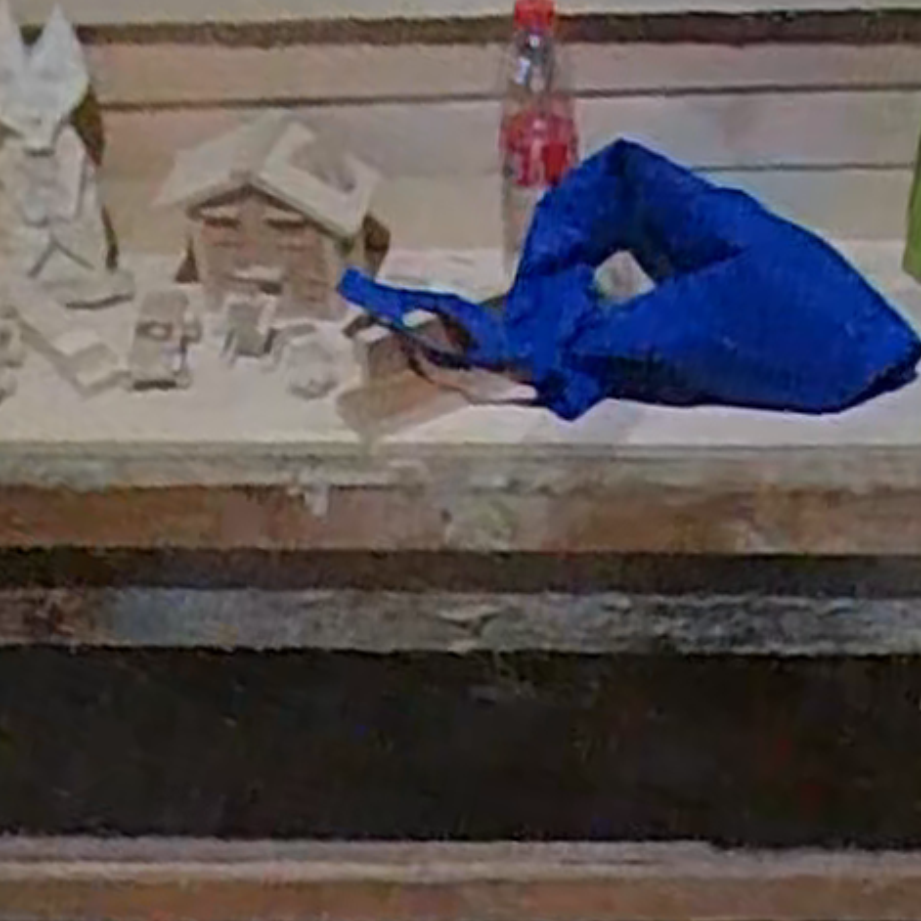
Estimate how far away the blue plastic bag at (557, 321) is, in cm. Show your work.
Edge pixels: (339, 286), (920, 356)
True size ≈ 43.3 cm
Apparent size = √((920 - 339)² + (356 - 286)²) = 585 px
Focal length ≈ 1540 px
Depth = focal length × true size / apparent size = 1540 × 43.3 / 585 = 114.0 cm
